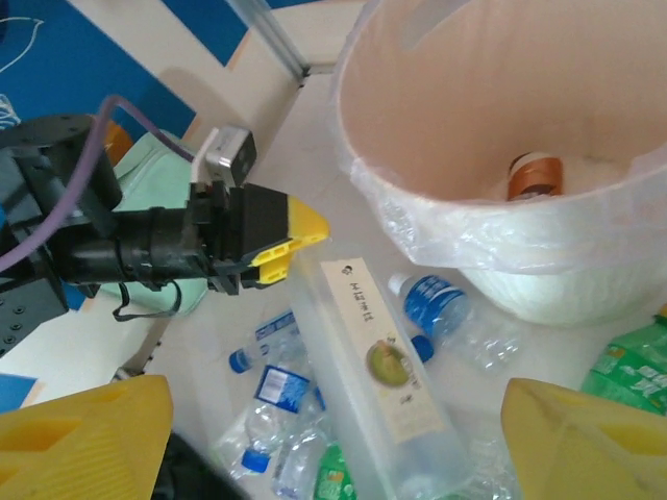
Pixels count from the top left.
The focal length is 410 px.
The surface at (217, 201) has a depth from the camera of 11.5 inches.
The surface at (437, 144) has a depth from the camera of 16.9 inches.
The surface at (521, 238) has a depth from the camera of 8.3 inches.
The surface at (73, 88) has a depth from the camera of 24.0 inches.
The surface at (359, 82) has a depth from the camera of 12.8 inches.
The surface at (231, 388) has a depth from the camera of 24.4 inches.
